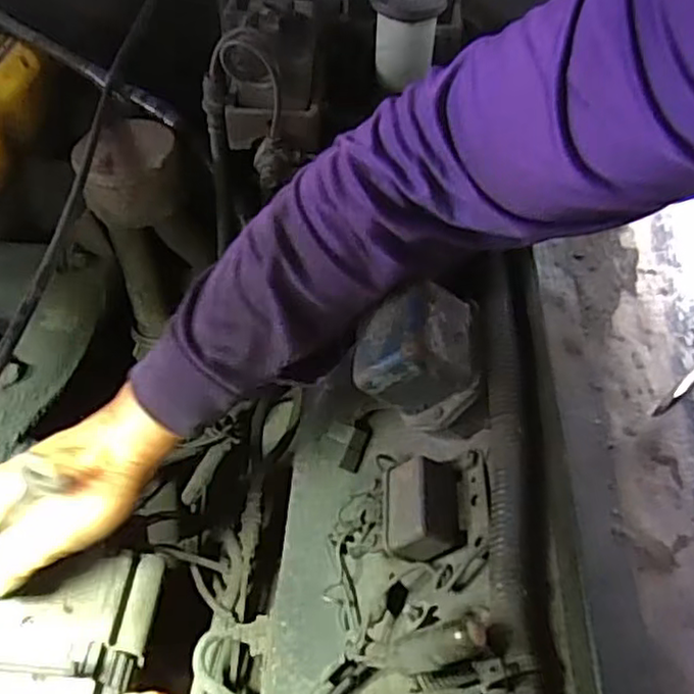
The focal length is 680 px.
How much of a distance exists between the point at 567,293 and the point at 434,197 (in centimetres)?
11.0

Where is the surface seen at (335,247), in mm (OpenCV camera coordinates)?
(-6, -55, 365)

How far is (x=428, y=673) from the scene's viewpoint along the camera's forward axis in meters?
0.301

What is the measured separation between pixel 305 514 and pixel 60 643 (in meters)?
0.171

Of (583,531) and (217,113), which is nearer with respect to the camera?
(583,531)

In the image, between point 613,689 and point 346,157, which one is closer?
point 613,689

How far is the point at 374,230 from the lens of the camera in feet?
1.165

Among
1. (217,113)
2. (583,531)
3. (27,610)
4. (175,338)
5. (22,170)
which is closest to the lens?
(583,531)

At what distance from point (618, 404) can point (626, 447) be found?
0.96 inches

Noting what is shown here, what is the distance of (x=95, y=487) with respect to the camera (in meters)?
0.394

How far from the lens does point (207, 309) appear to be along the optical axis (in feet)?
1.294

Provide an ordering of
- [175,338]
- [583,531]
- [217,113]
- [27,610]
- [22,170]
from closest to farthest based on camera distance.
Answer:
[583,531], [175,338], [27,610], [217,113], [22,170]

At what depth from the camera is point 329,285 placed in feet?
1.226

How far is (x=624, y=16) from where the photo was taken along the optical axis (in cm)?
23.9

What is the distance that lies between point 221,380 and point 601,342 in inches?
8.53

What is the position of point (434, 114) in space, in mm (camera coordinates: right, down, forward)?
(44, -117, 331)

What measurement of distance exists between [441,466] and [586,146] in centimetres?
20.1

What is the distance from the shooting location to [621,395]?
13.91 inches

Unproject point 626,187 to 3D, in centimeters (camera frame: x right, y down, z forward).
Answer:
(11.8, -6.8, 27.8)

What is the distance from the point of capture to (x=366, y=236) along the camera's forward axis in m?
0.357

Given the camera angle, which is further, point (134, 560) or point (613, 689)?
point (134, 560)

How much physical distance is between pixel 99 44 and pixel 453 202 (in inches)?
24.41

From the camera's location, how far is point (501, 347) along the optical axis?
15.16 inches
